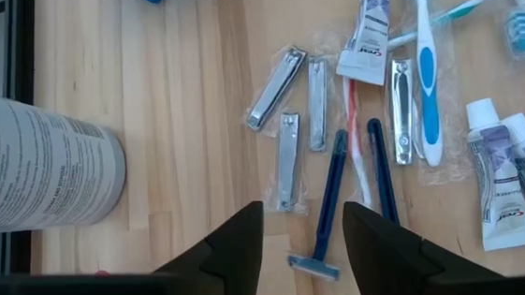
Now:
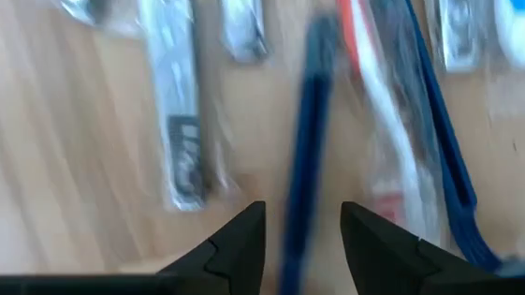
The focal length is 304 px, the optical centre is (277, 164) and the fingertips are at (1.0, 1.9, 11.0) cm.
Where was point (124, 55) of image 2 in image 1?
[267, 143]
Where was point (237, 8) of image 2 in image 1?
[315, 130]
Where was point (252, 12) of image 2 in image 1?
[321, 132]
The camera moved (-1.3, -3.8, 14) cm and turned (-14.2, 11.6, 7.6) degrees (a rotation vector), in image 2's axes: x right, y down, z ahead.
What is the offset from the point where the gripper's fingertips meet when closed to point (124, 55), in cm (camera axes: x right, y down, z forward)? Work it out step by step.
Match in image 1: (267, 143)
Lens distortion: small
Corrected for the turn = (267, 143) rotated by (14.2, -11.6, -7.6) degrees = (194, 68)
Shift in x = 194 - 124 = 70 px
Pixels from centre = 194 - 277 = -83 px
Depth = (focal length * move right - pixels from centre * move ahead) / shift = (304 * (-1.3) - (-83) * 14) / 70 = (-395.2 - (-1162)) / 70 = 766.8 / 70 = 11.0 cm
Right of the camera = (x - centre x) * depth / focal length = (124 - 277) * 11.0 / 304 = -5.5 cm
Down from the camera = (y - centre y) * depth / focal length = (55 - 164) * 11.0 / 304 = -3.9 cm
From the fingertips = (right, down, depth) - fingertips = (-5.5, -3.9, 11.0) - (1.0, 1.9, 11.0) = (-6.5, -5.8, 0.0) cm
Between the fingers? no
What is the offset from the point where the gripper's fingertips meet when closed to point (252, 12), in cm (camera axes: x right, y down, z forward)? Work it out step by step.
Match in image 1: (321, 132)
Lens distortion: small
Corrected for the turn = (321, 132) rotated by (14.2, -11.6, -7.6) degrees = (250, 51)
Shift in y = 51 - 12 = 39 px
Pixels from centre = 51 - 164 = -113 px
Depth = (focal length * move down - pixels from centre * move ahead) / shift = (304 * (-3.8) - (-113) * 14) / 39 = (-1155.2 - (-1582)) / 39 = 426.8 / 39 = 10.9 cm
Right of the camera = (x - centre x) * depth / focal length = (252 - 277) * 10.9 / 304 = -0.9 cm
Down from the camera = (y - centre y) * depth / focal length = (12 - 164) * 10.9 / 304 = -5.5 cm
From the fingertips = (right, down, depth) - fingertips = (-0.9, -5.5, 10.9) - (1.0, 1.9, 11.0) = (-1.9, -7.4, -0.1) cm
Between the fingers? no
